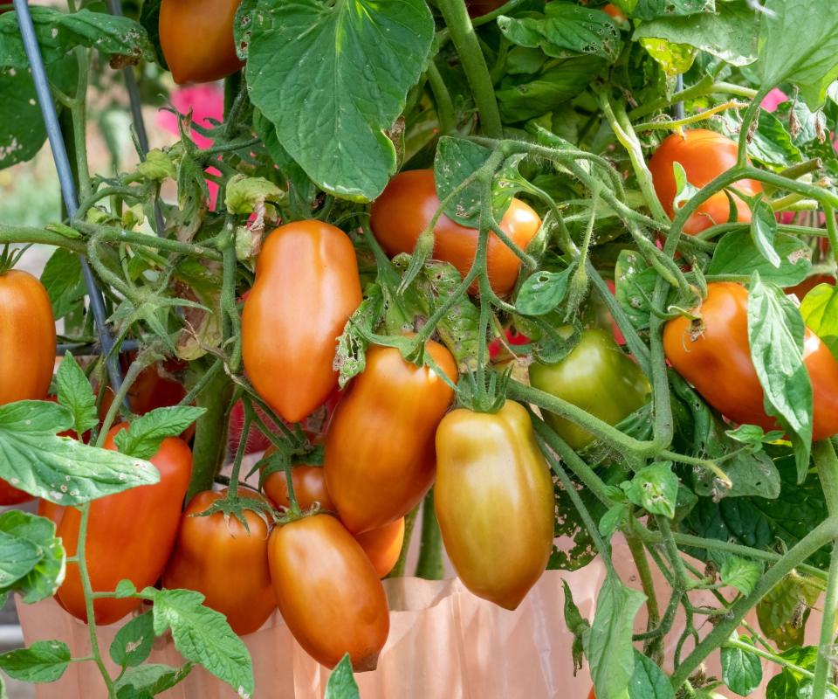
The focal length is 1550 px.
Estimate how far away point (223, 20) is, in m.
0.72
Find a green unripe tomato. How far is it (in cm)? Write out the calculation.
Location: (592, 384)
Opposite edges: (543, 411), (639, 367)
Size in the image = √((639 − 543)² + (411 − 367)²) = 106 px
True size ≈ 4.7 cm
Distance from the camera = focal length × true size / size in the image = 1550 × 4.7 / 106 = 68.7 cm
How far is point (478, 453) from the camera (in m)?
0.65
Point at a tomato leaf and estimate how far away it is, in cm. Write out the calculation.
Location: (781, 364)
Opposite edges: (757, 272), (804, 478)
Size in the image = √((804 − 757)² + (478 − 272)²) = 211 px
True size ≈ 8.4 cm
Distance from the camera = focal length × true size / size in the image = 1550 × 8.4 / 211 = 61.7 cm
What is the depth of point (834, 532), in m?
0.62
